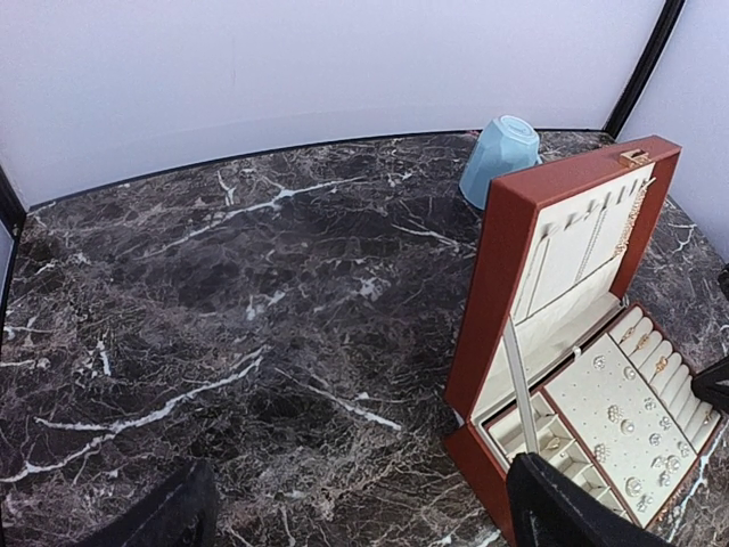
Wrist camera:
> What would the coordinates of the light-blue mug be in the camera's reference frame (x right, y down, z forward), in centimeters?
(17.6, -14.7, 41.2)
